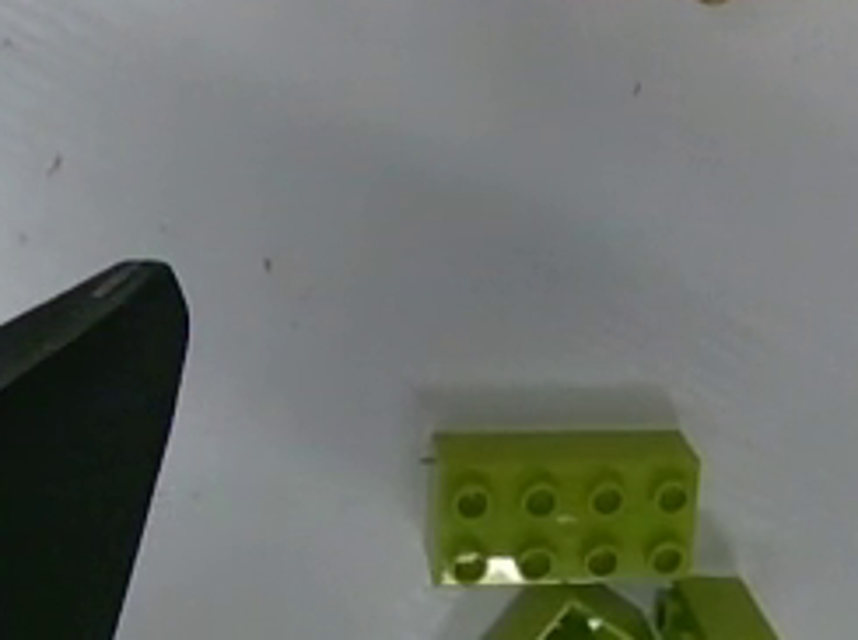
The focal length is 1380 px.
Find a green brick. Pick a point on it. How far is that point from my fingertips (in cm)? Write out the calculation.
Where the fingertips would meet: pixel (511, 303), depth ≈ 14.9 cm
Green brick: pixel (534, 505), depth ≈ 32.2 cm
Forward = object depth − fingertip depth = 32.2 − 14.9 = 17.3 cm
Right of the fingertips ≈ -0.2 cm
Down from the fingertips ≈ 6.7 cm
Distance = √(forward² + right² + down²) = √(17.3² + (-0.2)² + 6.7²) = 18.6 cm
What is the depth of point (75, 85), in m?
0.30
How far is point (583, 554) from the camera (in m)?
0.33
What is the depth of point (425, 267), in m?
0.33
